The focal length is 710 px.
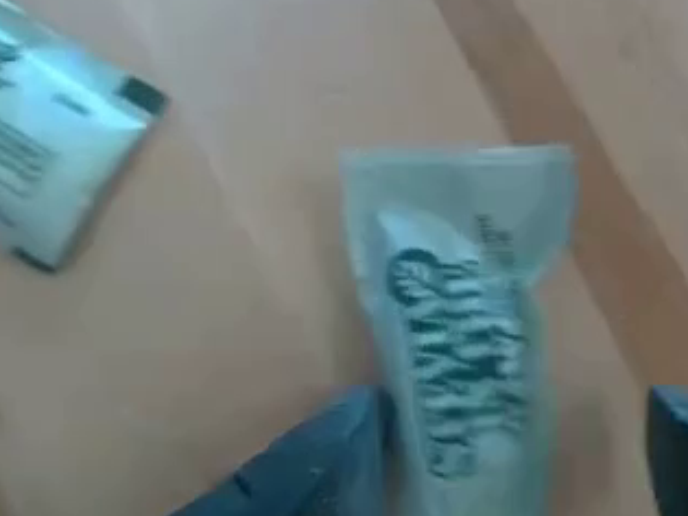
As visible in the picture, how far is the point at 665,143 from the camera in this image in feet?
0.355

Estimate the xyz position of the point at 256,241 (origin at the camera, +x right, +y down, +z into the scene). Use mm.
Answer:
(-13, -2, 115)

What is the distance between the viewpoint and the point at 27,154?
116 millimetres

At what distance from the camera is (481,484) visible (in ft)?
0.354

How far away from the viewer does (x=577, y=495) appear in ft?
0.350

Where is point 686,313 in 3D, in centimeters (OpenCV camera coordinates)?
(5.5, 0.9, 10.6)

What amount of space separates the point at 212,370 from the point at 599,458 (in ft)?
0.205

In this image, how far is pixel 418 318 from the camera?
0.353ft

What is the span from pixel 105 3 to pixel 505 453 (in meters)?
0.094

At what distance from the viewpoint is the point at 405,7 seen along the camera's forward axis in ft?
0.375

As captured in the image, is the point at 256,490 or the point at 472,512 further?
the point at 472,512

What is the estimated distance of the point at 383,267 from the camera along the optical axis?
110mm

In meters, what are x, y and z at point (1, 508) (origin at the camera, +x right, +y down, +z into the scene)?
(-0.052, 0.039, 0.117)

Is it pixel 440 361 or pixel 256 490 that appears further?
pixel 440 361

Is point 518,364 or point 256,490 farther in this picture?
point 518,364

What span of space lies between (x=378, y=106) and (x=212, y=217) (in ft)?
0.103

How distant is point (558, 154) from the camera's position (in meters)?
0.106

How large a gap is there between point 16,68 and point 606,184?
0.302ft

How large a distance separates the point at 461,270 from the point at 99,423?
0.061m

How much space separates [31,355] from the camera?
117mm

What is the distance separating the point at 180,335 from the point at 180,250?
13 millimetres
